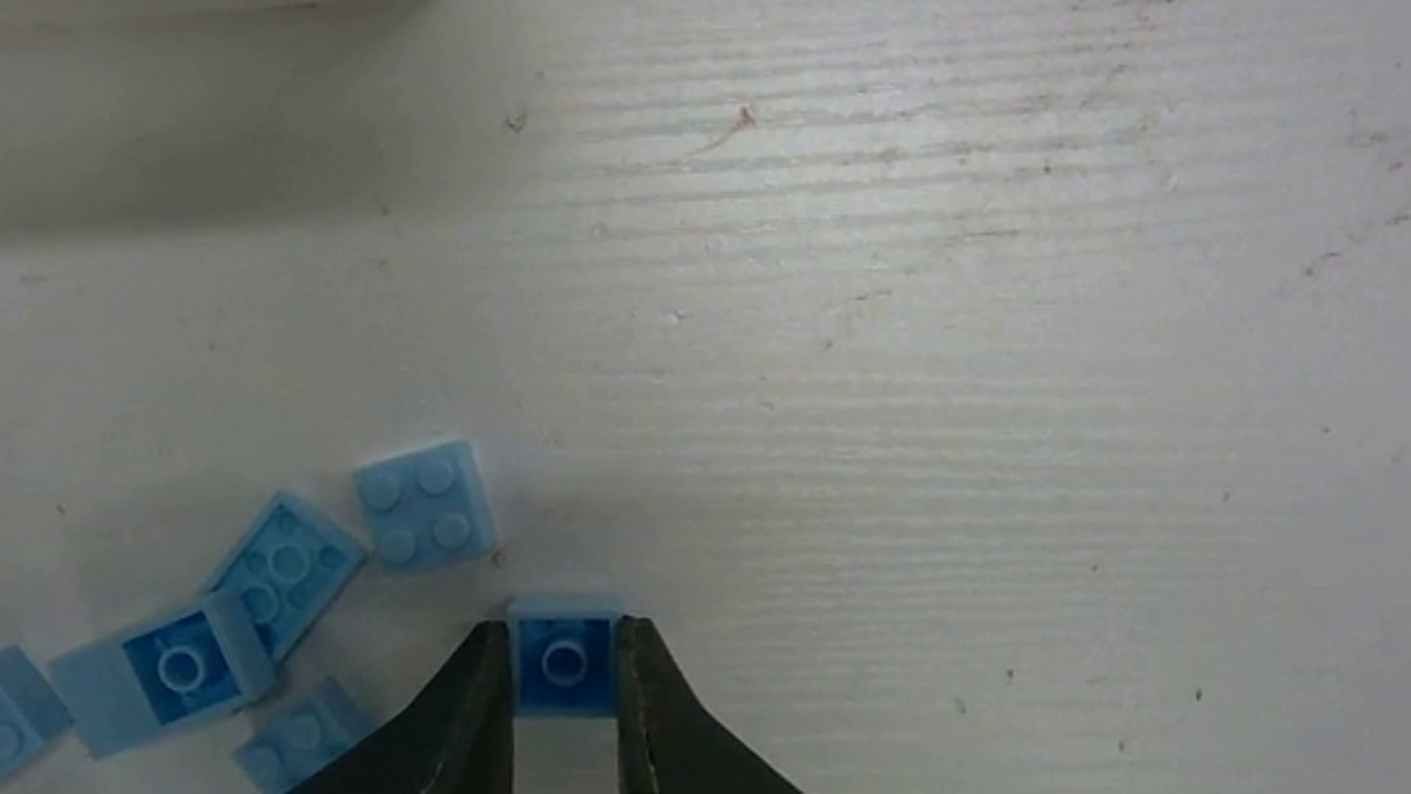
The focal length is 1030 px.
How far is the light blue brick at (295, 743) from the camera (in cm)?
14.6
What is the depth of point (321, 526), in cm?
15.0
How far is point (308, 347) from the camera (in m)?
0.151
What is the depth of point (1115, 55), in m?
0.143
